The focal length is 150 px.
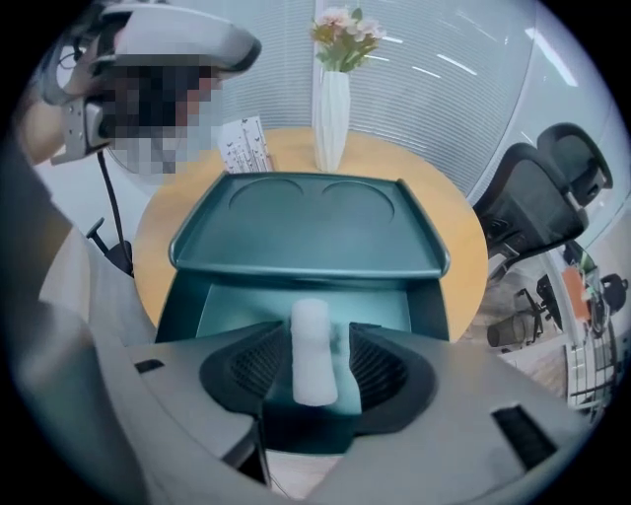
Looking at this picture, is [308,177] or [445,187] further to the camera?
[445,187]

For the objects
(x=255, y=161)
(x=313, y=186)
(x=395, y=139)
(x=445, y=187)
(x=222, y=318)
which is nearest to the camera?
(x=222, y=318)

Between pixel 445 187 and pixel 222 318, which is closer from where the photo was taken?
pixel 222 318

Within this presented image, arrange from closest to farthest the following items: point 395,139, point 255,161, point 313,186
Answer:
point 313,186, point 255,161, point 395,139

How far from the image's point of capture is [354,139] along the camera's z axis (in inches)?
23.20

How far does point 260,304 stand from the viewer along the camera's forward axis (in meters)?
0.149

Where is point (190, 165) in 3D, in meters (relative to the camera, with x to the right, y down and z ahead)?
(-0.469, -0.320, 0.417)

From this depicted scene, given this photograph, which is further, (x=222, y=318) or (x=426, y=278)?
(x=222, y=318)

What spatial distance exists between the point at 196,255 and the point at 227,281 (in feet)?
0.189

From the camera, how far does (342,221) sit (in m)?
0.143

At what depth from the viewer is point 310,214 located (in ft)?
0.481

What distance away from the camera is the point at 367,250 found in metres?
0.125

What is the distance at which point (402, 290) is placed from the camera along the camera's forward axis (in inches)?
6.23

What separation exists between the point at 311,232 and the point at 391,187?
13.6 centimetres

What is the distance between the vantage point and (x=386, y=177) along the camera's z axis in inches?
14.41

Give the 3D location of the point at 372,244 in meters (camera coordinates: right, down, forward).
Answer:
(0.051, -0.006, 0.128)

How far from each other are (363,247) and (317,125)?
29.6 centimetres

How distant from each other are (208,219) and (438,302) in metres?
0.238

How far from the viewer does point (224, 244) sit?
12.2cm

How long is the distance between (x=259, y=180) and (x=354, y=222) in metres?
0.133

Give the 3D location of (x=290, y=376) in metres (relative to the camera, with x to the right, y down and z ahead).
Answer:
(-0.023, 0.117, 0.113)

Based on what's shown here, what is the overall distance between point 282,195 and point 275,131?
0.771 meters

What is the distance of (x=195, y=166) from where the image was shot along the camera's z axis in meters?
0.404
